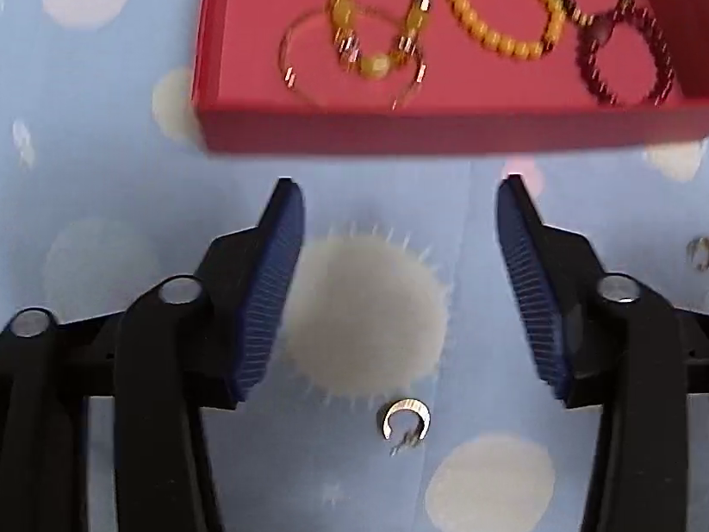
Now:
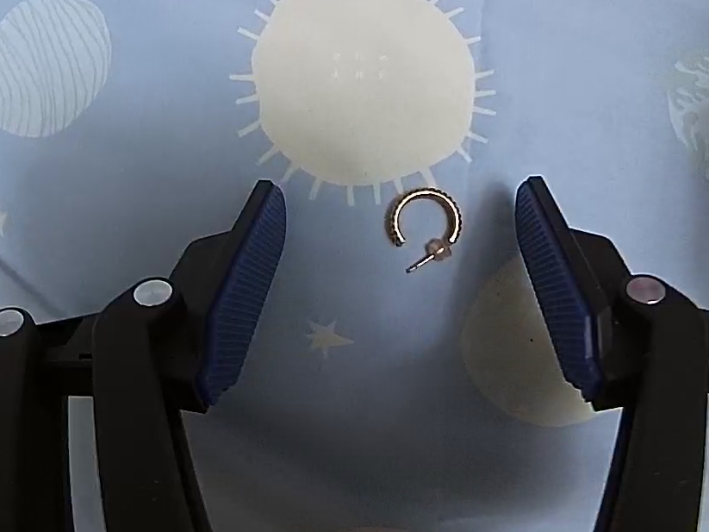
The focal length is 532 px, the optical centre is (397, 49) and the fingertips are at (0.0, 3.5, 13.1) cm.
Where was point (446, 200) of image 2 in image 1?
[420, 407]
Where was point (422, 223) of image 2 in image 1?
[402, 422]
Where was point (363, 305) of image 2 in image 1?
[359, 474]
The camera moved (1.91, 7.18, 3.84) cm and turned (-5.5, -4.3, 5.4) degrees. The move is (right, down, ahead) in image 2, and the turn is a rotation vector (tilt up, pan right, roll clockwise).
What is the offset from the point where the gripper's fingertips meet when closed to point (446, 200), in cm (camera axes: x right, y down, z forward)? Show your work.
Match in image 1: (420, 407)
Lens distortion: too large to triangulate
Depth ≈ 12.8 cm
Right of the camera = (x − centre x) × depth ÷ focal length = (446 − 397) × 12.8 ÷ 532 = 1.2 cm
Down from the camera = (y − centre y) × depth ÷ focal length = (200 − 49) × 12.8 ÷ 532 = 3.6 cm
From the fingertips = (right, down, depth) − fingertips = (1.2, 3.6, 12.8) − (0.0, 3.5, 13.1) = (1.2, 0.1, -0.3) cm
Between the fingers? yes
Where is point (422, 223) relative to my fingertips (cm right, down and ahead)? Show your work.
Match in image 1: (402, 422)
Lens distortion: too large to triangulate
Depth ≈ 12.6 cm
Right of the camera ≈ 0.6 cm
Down from the camera ≈ 4.3 cm
From the fingertips = (right, down, depth) − fingertips = (0.6, 4.3, 12.6) − (0.0, 3.5, 13.1) = (0.6, 0.8, -0.5) cm
Between the fingers? yes
